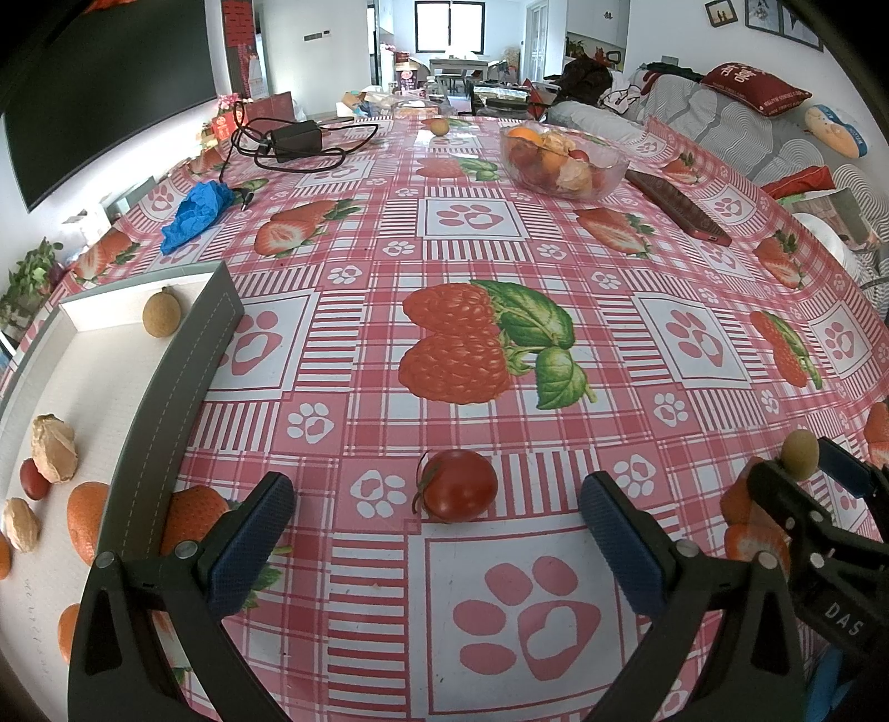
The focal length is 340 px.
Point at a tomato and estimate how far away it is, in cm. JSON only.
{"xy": [458, 485], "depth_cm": 9.7}
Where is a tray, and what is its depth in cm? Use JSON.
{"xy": [165, 377], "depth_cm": 10.3}
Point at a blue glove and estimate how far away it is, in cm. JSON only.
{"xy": [208, 199], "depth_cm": 24.1}
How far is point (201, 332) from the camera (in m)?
0.128
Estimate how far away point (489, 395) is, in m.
0.136
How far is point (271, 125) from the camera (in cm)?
179.2
